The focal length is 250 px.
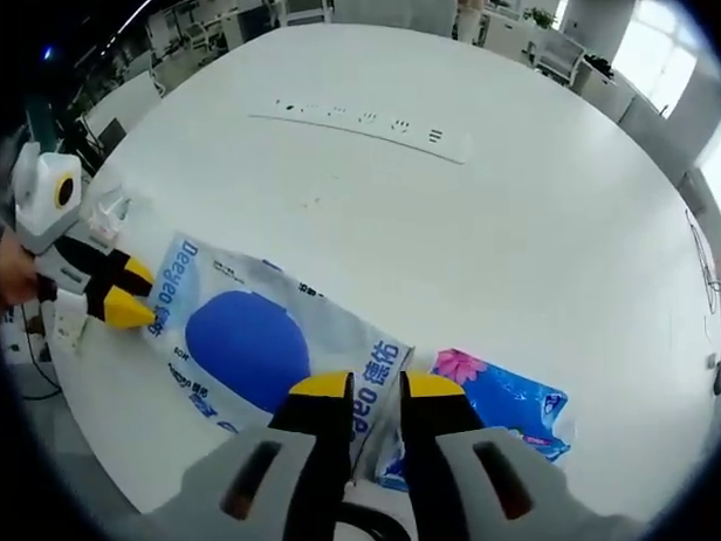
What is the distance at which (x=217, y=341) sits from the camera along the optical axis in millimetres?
158

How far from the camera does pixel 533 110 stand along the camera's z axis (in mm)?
292

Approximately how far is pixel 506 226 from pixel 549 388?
15.1cm

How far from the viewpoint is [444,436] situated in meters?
0.061

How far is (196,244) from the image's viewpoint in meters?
0.179

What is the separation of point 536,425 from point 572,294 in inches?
5.17

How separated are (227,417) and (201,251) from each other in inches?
5.35

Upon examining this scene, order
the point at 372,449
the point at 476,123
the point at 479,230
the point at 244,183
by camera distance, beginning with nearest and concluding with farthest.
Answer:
the point at 372,449, the point at 479,230, the point at 244,183, the point at 476,123

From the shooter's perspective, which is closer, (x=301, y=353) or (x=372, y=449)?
(x=372, y=449)

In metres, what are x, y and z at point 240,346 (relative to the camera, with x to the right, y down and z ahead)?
(-0.086, 0.055, 0.157)

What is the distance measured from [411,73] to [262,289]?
415 mm

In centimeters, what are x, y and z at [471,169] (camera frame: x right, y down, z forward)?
(11.7, -10.7, 22.8)

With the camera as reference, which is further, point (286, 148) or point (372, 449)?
point (286, 148)

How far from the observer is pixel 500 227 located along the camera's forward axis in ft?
0.659

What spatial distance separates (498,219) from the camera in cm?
20.4

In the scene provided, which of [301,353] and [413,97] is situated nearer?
[301,353]

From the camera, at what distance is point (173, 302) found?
0.165m

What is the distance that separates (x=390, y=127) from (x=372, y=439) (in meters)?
0.301

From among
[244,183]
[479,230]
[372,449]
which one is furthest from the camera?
[244,183]

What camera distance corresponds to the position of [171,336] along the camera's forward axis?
0.158 metres

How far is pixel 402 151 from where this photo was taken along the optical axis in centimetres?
23.6

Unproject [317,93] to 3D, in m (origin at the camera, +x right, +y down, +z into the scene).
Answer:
(-0.067, -0.261, 0.293)
